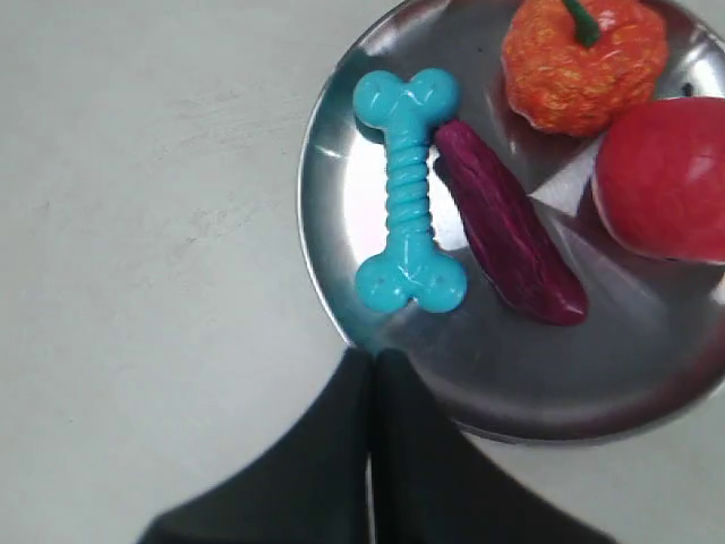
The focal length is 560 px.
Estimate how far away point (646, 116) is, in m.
0.257
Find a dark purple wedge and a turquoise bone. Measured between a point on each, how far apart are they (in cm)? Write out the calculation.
Dark purple wedge: pixel (510, 228), depth: about 28.1 cm
Turquoise bone: pixel (409, 192), depth: about 29.7 cm
Gap in the image plane: about 5.3 cm
Depth gap = 29.7 - 28.1 = 1.6 cm
Distance = sqrt(gap in the image plane^2 + depth gap^2) = sqrt(5.3^2 + 1.6^2) = 5.5 cm
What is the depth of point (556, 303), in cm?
27.9
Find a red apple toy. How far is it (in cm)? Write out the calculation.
Pixel: (663, 176)
Opposite edges: (658, 100), (658, 257)
Span in the image = 257 - 100 = 157 px
Physical span: about 7.3 cm
Distance from the camera = focal length * physical span / span in the image = 560 * 7.3 / 157 = 26.0 cm
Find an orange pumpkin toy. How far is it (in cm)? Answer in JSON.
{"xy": [585, 57], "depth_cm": 27.4}
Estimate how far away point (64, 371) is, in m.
0.326
